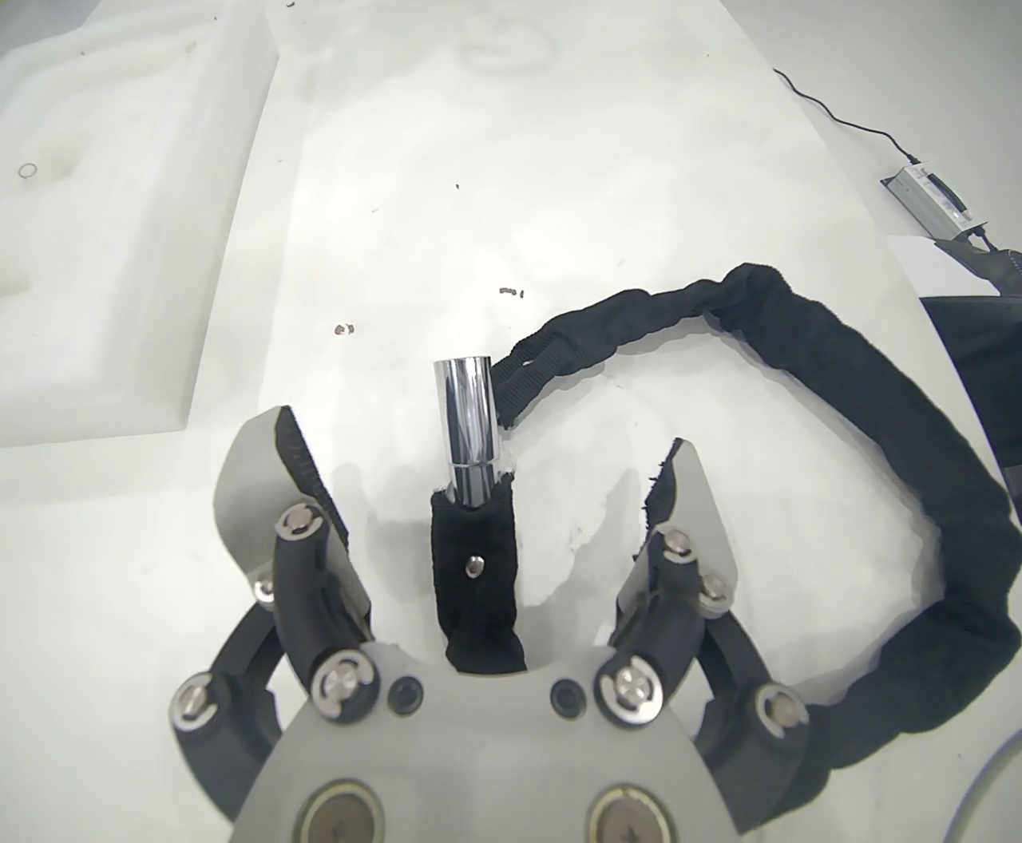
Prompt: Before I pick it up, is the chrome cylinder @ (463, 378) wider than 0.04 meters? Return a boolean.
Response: false

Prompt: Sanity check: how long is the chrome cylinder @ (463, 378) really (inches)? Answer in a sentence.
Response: At its longest, the chrome cylinder @ (463, 378) measures roughly 1.9 inches.

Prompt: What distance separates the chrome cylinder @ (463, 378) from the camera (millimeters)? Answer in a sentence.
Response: The distance from the camera to the chrome cylinder @ (463, 378) is 119 millimeters.

